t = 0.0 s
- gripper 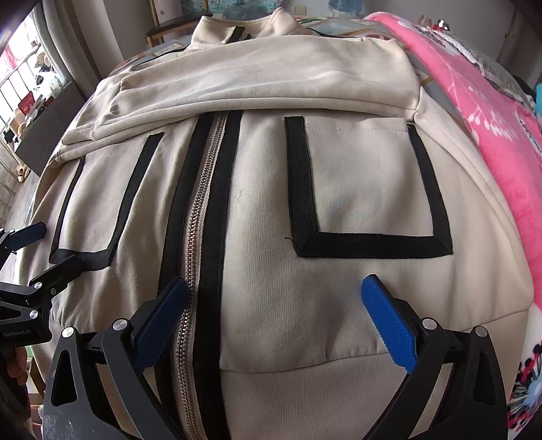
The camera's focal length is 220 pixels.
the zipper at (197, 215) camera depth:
12.7 cm
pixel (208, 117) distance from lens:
16.9 cm
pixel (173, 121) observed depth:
17.0 cm
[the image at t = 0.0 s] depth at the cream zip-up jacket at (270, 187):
12.6 cm
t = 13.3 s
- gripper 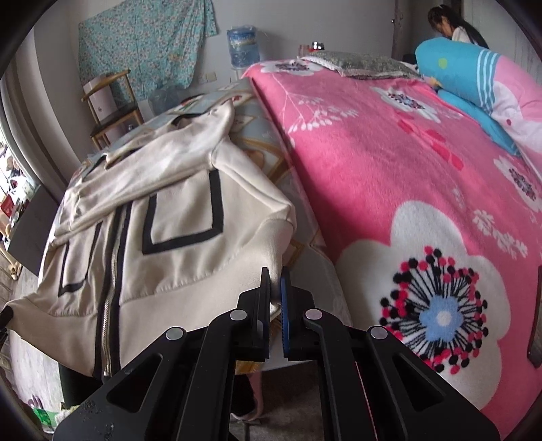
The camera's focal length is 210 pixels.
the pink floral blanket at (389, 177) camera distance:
22.8 cm
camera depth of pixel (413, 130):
32.4 cm
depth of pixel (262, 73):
55.8 cm
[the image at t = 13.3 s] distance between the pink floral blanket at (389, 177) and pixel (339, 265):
12.7 cm
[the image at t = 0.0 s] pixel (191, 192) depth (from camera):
13.6 cm
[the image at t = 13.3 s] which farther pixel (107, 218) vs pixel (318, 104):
pixel (318, 104)
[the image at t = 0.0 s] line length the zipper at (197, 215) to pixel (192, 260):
2.9 cm
